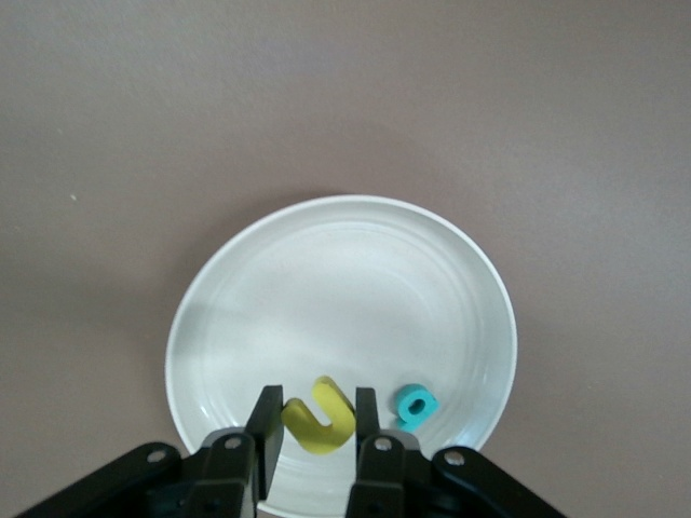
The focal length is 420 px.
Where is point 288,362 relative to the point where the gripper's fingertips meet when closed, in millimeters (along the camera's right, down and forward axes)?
(-25, 1, 85)

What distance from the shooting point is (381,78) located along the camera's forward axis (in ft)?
0.748

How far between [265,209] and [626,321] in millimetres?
253

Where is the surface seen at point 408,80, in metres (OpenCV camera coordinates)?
(0.033, -0.100, 0.230)

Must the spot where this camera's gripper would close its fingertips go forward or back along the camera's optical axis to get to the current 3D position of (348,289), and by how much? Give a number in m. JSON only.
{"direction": "forward", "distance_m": 0.081}

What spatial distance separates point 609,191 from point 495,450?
190mm

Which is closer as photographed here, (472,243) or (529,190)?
(472,243)

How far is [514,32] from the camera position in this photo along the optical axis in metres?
0.233

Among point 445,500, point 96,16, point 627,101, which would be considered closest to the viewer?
point 445,500

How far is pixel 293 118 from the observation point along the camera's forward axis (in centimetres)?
22.6

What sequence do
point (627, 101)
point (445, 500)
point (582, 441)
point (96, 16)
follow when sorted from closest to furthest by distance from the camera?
point (445, 500), point (96, 16), point (627, 101), point (582, 441)

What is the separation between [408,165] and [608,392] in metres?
0.218

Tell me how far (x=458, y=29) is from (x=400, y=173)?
0.275 feet

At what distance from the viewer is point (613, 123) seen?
0.253 m

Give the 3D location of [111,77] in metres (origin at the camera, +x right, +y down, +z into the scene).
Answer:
(-0.119, -0.093, 0.209)

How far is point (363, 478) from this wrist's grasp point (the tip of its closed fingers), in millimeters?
65

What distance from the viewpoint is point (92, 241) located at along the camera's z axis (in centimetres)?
22.4

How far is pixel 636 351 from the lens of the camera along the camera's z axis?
0.291 meters

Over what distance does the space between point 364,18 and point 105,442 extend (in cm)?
28.5

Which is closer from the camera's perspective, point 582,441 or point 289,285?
point 289,285

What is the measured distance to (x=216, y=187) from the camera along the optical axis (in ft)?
0.746

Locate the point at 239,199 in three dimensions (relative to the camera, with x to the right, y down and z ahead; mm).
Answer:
(-60, -34, 230)

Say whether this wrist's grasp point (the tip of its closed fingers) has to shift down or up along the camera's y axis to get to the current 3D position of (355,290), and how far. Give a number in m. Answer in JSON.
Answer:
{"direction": "up", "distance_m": 0.042}

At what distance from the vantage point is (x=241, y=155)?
0.226 metres

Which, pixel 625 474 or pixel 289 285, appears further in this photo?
pixel 625 474

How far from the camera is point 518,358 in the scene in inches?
10.94

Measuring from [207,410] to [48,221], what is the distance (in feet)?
0.441
